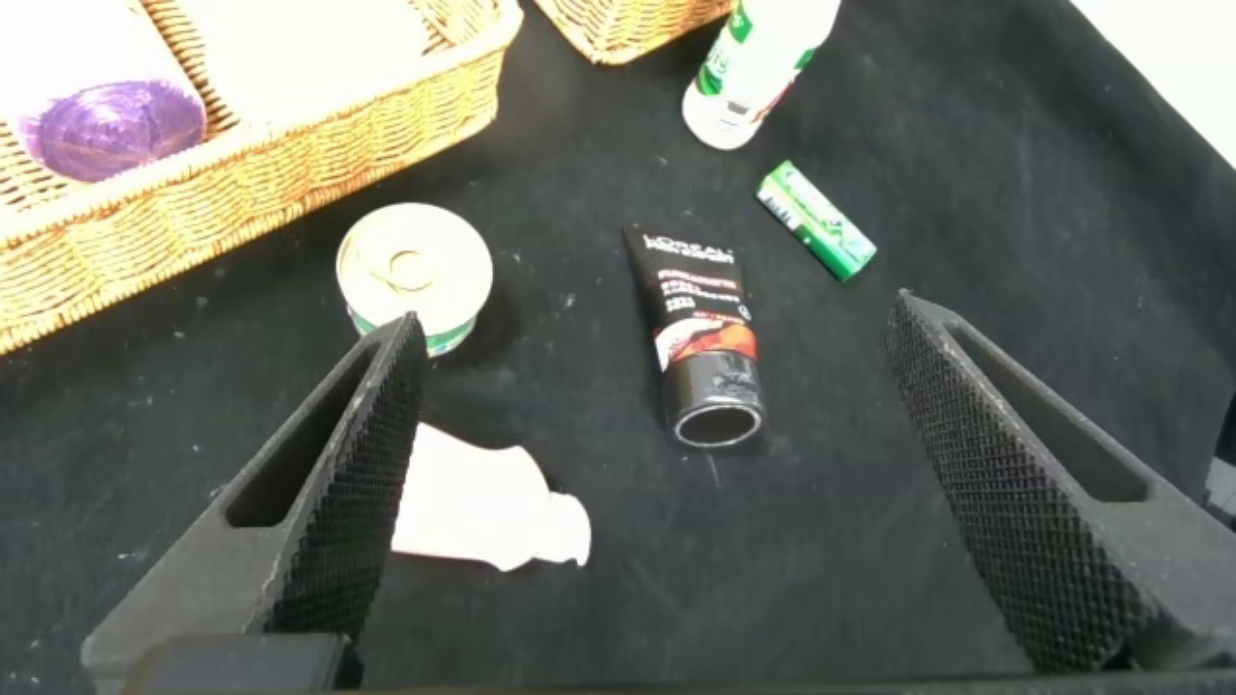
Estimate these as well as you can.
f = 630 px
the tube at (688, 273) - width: 50 mm
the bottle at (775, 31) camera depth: 330 mm
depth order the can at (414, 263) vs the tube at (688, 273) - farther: The tube
